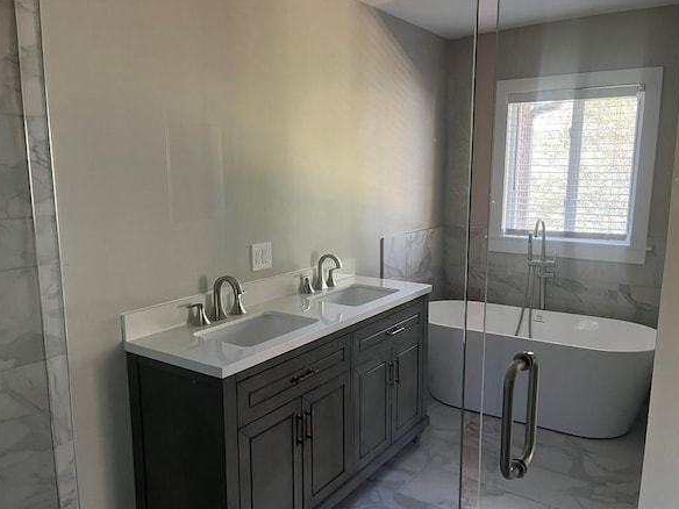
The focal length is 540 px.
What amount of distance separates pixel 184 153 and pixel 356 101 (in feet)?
4.18

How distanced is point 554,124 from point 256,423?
5.74ft

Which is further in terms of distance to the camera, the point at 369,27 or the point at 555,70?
the point at 369,27

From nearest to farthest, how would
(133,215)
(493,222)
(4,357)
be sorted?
(4,357) → (133,215) → (493,222)

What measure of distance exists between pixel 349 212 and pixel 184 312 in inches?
48.3

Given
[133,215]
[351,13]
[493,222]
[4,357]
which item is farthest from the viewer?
[351,13]

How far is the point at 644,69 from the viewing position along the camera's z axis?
2021 mm

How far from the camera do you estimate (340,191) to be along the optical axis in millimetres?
3012

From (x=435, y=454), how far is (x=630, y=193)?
64.0 inches

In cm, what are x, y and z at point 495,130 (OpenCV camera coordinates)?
(68, -54, 237)

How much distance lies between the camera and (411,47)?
325cm

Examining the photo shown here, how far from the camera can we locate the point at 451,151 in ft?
10.9

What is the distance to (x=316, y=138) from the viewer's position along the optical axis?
2.81m

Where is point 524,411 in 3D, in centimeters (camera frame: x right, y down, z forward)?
(64, 55, 188)

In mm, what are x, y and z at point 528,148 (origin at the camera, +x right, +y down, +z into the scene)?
(834, -469, 2405)

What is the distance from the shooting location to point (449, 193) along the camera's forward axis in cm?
332

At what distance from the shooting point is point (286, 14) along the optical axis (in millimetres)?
2552

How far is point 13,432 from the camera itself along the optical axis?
1697 millimetres

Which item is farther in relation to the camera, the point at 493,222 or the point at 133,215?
the point at 493,222

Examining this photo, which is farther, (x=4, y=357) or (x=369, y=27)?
(x=369, y=27)

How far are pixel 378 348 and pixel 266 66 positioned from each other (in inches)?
54.4

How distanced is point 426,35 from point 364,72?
48 centimetres

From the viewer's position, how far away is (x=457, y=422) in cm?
300
